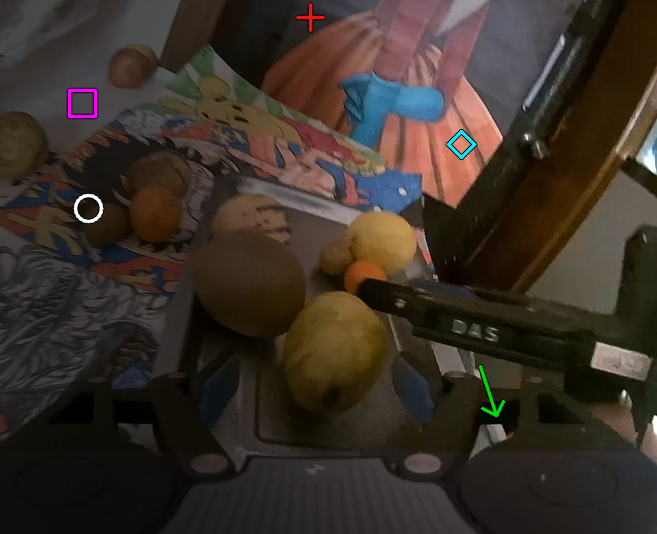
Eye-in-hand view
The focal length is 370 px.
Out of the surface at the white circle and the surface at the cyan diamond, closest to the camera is the surface at the white circle.
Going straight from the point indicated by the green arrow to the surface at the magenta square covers 0.477m.
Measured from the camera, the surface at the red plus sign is 0.648m away.
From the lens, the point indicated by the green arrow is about 0.081m away.
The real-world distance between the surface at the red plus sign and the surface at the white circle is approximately 0.671m.
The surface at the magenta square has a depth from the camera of 0.329m.
